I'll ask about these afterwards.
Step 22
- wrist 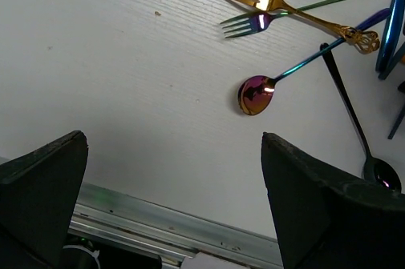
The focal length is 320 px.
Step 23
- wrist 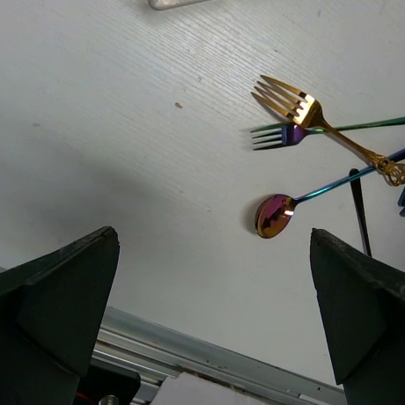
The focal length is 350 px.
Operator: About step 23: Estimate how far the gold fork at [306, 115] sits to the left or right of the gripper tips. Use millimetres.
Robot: Something like 81 millimeters to the right.
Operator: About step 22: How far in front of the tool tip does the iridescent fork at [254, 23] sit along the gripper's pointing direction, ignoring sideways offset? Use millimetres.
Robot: Approx. 206 millimeters.
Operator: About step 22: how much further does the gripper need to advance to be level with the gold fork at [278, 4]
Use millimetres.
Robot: The gold fork at [278, 4] is 213 millimeters ahead.
